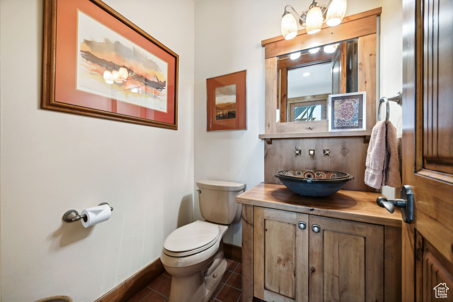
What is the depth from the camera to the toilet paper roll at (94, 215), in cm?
96.7
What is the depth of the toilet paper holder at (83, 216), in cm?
93.8
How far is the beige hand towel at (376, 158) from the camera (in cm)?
86.8
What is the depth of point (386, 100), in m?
0.851
